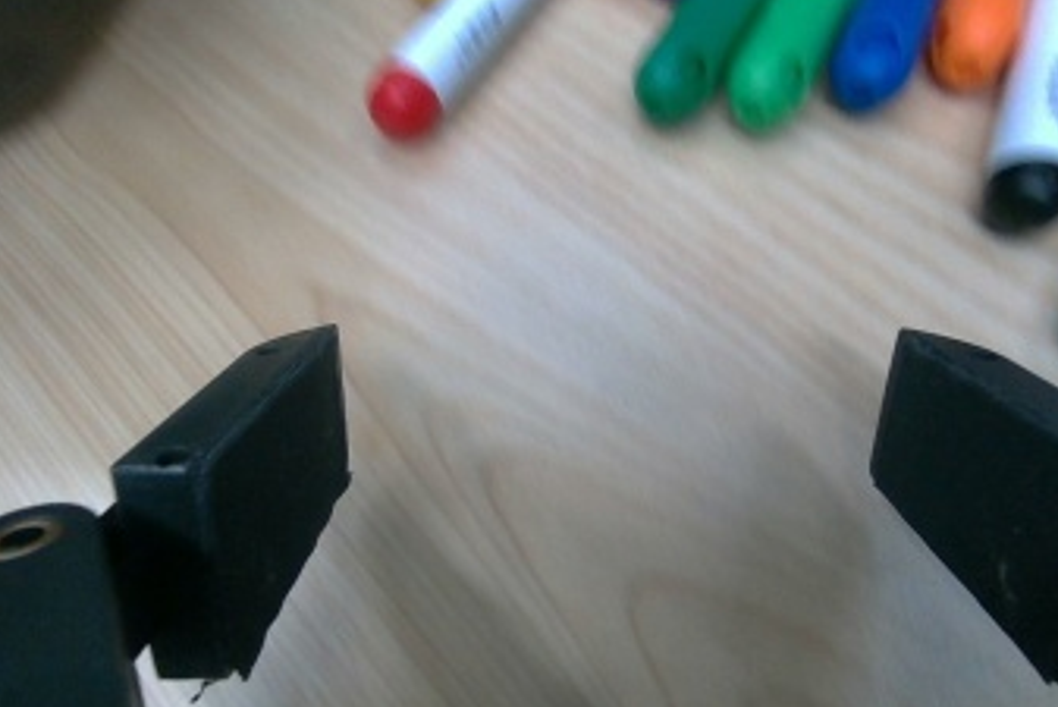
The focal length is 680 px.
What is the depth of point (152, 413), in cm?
11.8
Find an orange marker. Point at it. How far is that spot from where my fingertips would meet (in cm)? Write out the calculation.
Where the fingertips would meet: pixel (595, 374), depth ≈ 11.2 cm
Orange marker: pixel (984, 7), depth ≈ 14.2 cm
Forward = object depth − fingertip depth = 14.2 − 11.2 = 3.0 cm
Right of the fingertips ≈ 8.4 cm
Down from the fingertips ≈ -7.5 cm
Straight-line distance = √(forward² + right² + down²) = √(3.0² + 8.4² + (-7.5)²) = 11.7 cm
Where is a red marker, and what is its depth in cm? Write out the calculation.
Location: (447, 48)
Edge pixels: (433, 10), (491, 59)
Size in the image = √((491 − 433)² + (59 − 10)²) = 76 px
True size ≈ 1.6 cm
Depth = focal length × true size ÷ size in the image = 680 × 1.6 ÷ 76 = 14.3 cm
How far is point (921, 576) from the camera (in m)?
0.102
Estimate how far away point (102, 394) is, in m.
0.120
